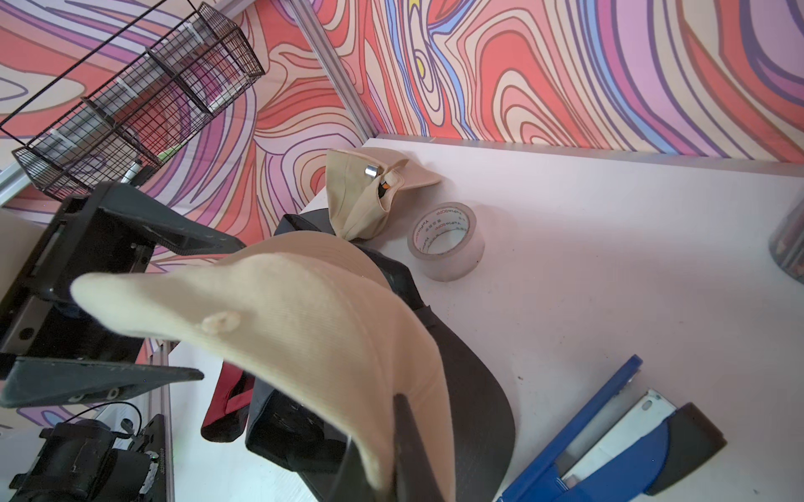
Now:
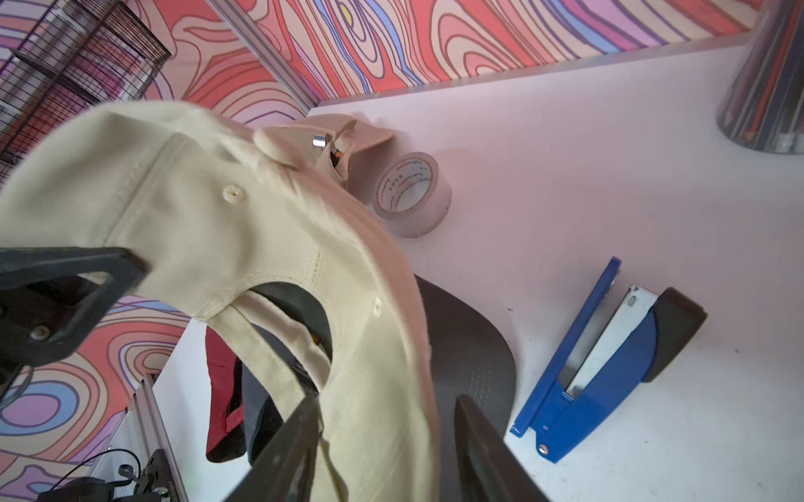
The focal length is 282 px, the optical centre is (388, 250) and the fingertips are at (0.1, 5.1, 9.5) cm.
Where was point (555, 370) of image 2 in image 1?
[554, 453]
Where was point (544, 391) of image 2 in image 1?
[539, 471]
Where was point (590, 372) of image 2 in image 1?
[591, 466]
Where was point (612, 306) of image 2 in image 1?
[625, 404]
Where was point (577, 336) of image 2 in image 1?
[583, 425]
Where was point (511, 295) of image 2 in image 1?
[525, 363]
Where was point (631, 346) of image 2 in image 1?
[638, 451]
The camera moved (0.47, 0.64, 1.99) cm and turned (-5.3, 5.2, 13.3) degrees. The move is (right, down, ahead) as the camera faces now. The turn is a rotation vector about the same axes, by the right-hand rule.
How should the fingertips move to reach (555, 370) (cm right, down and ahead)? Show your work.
Match in image 1: (554, 453)
Lens distortion: small
Corrected for the turn = (554, 453) rotated by (5.3, -5.2, -13.3) degrees = (548, 372)
Disparity in x = 548 − 555 = -7 px, too small to triangulate
Estimated depth ≈ 21.8 cm
Right of the camera ≈ 13.0 cm
Down from the camera ≈ 8.7 cm
Offset = (right, down, depth) − fingertips = (13.0, 8.7, 21.8) − (0.1, 5.1, 9.5) = (12.9, 3.6, 12.3) cm
Between the fingers? no
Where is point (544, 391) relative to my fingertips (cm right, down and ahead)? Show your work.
Match in image 1: (539, 471)
Lens distortion: small
Corrected for the turn = (539, 471) rotated by (5.3, -5.2, -13.3) degrees = (539, 390)
Disparity in x = 539 − 544 = -5 px, too small to triangulate
Estimated depth ≈ 21.7 cm
Right of the camera ≈ 12.1 cm
Down from the camera ≈ 10.2 cm
Offset = (right, down, depth) − fingertips = (12.1, 10.2, 21.7) − (0.1, 5.1, 9.5) = (12.0, 5.1, 12.2) cm
Between the fingers? no
